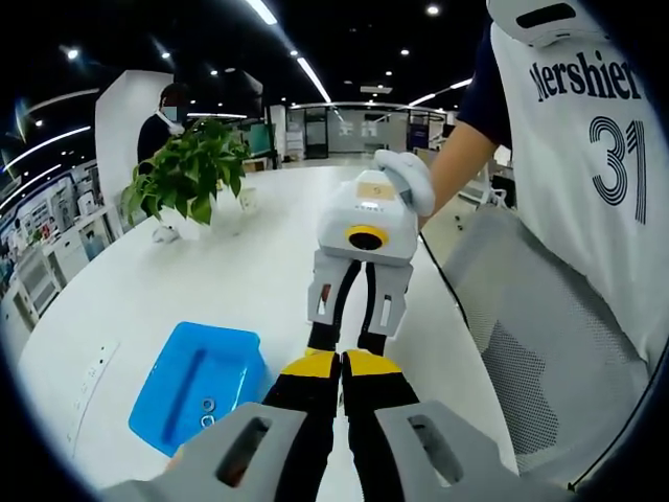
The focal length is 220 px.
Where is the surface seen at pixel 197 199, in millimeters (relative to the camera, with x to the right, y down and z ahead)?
(-345, -128, 447)

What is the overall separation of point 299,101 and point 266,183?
5759 millimetres

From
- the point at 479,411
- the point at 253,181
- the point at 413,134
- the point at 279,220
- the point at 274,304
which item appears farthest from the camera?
the point at 413,134

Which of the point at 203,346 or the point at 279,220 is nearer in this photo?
the point at 203,346

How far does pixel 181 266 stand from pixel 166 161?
0.882 ft

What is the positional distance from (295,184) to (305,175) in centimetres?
25.8

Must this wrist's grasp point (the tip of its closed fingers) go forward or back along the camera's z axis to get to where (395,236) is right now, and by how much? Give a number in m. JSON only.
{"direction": "forward", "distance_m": 0.029}

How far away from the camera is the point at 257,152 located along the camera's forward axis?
1539 millimetres

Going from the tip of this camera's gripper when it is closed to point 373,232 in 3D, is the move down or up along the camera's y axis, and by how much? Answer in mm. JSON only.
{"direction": "up", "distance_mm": 71}

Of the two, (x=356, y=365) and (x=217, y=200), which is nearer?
(x=356, y=365)

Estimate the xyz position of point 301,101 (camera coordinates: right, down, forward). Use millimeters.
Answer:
(-1076, -4368, 5295)

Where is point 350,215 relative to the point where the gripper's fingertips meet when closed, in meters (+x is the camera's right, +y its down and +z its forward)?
(0.004, -0.081, 0.024)

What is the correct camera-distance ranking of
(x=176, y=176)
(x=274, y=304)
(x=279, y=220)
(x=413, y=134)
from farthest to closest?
(x=413, y=134)
(x=279, y=220)
(x=176, y=176)
(x=274, y=304)

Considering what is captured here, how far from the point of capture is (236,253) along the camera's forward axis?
47.6 centimetres

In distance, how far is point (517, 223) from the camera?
25.9 cm

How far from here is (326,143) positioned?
5820mm

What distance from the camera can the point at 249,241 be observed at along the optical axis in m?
0.533

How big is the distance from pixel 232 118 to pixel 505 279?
6.122 metres

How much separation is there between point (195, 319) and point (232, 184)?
0.373 metres

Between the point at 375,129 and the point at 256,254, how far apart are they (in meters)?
6.362

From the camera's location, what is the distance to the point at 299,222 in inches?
24.61

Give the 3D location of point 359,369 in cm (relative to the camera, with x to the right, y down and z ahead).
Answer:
(0.9, 5.4, 9.1)

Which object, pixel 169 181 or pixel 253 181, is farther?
pixel 253 181

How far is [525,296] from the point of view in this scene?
225 mm

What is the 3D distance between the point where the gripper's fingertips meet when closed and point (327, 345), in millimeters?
55

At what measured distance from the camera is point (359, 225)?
0.459ft

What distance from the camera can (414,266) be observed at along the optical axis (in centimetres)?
41.6
